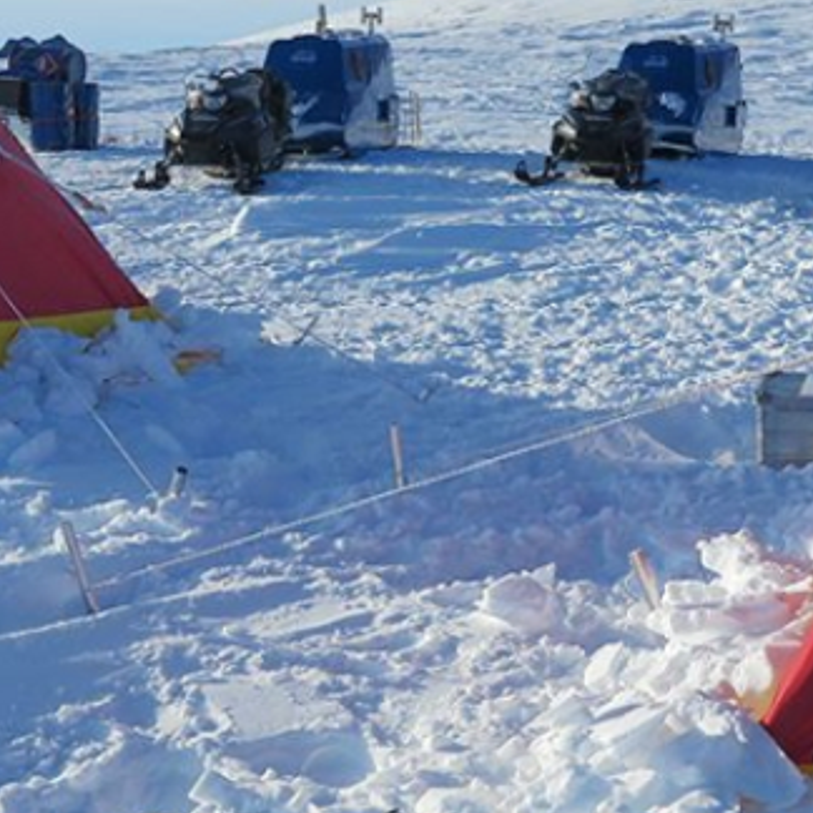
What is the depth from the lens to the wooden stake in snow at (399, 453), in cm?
731.6
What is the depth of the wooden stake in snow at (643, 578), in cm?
591.4
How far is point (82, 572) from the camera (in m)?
6.29
